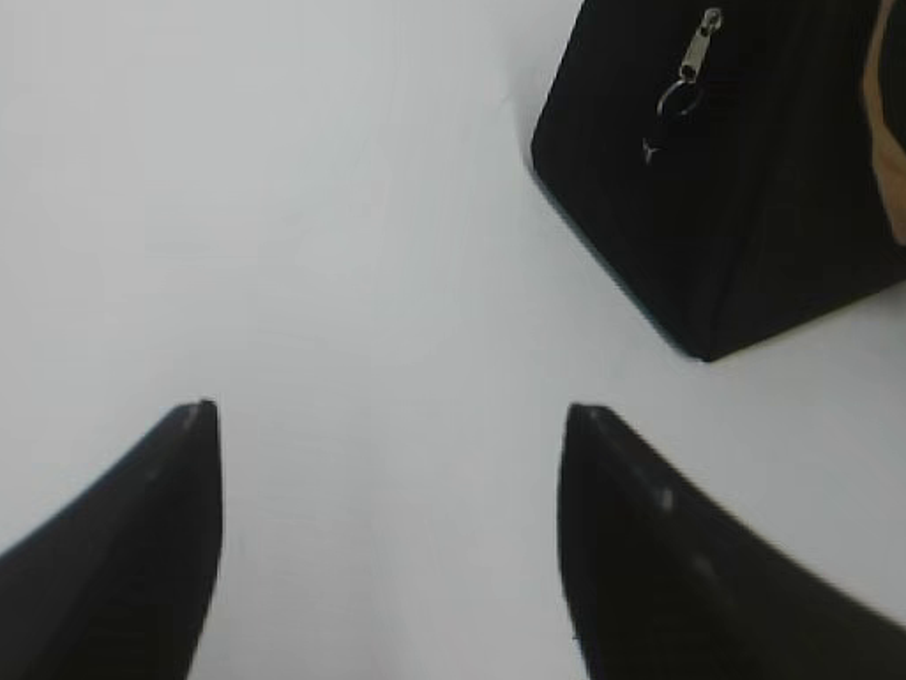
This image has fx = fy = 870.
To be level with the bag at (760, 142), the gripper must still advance 23.5 cm.
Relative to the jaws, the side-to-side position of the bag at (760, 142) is 15.0 cm right.
